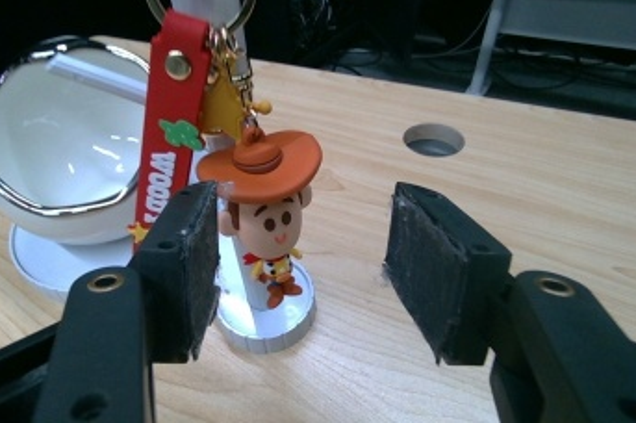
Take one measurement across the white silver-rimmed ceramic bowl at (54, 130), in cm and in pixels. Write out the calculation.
Actual size: about 12.1 cm
Opposite edges: (45, 238), (65, 40)
Apparent size = sqrt((65 - 45)^2 + (238 - 40)^2) = 199 px
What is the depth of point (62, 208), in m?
0.225
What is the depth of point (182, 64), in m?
0.116
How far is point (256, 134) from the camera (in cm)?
13.1
